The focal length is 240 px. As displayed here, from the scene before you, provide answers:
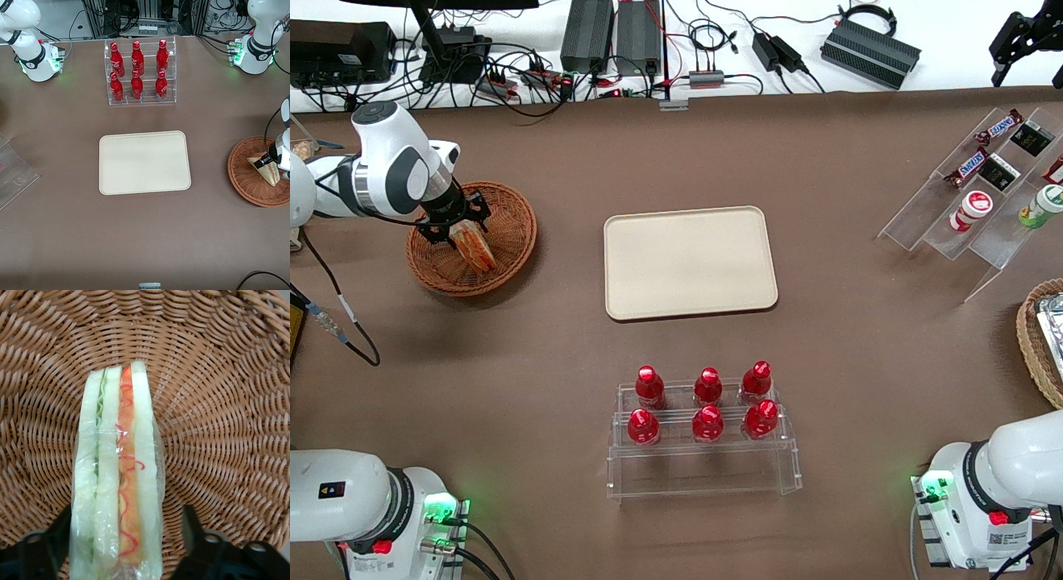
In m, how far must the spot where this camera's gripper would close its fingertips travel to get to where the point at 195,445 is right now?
0.090

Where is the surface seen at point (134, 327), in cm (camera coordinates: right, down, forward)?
(-0.9, -9.0, 19.6)

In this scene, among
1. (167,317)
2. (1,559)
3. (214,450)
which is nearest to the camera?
(1,559)

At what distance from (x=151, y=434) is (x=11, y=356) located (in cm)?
12.8

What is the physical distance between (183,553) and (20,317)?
0.244 meters

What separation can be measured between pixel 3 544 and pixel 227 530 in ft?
0.654

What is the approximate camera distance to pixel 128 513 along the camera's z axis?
0.412 feet

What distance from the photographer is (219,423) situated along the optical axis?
0.693 ft

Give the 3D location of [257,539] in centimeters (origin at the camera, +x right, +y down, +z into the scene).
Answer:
(9.7, 9.0, 19.9)

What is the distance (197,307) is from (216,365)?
50mm

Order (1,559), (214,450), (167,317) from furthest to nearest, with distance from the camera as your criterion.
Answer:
(214,450)
(167,317)
(1,559)

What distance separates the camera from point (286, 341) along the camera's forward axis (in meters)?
0.155

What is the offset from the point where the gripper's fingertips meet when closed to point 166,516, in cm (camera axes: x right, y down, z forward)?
(3.1, 2.7, 7.1)

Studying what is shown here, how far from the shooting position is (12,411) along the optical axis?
0.212m

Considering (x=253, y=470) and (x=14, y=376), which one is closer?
(x=14, y=376)

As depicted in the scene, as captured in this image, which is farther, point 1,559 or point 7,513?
point 7,513

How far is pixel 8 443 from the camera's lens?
0.213 meters

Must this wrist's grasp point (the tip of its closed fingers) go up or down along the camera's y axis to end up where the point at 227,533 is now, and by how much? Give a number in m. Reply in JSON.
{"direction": "down", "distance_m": 0.039}

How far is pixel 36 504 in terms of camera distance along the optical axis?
0.229 m

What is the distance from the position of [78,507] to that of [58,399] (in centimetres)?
11.4

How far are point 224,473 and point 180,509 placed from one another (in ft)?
0.185

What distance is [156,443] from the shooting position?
15.2 centimetres

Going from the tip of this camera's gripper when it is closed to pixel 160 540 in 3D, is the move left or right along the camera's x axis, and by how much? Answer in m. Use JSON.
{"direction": "right", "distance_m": 0.018}

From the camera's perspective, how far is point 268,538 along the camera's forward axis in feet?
0.627

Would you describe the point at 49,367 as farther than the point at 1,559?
Yes

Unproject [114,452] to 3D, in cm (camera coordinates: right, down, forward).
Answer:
(-1.9, 1.1, 14.2)

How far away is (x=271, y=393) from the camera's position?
0.620 feet
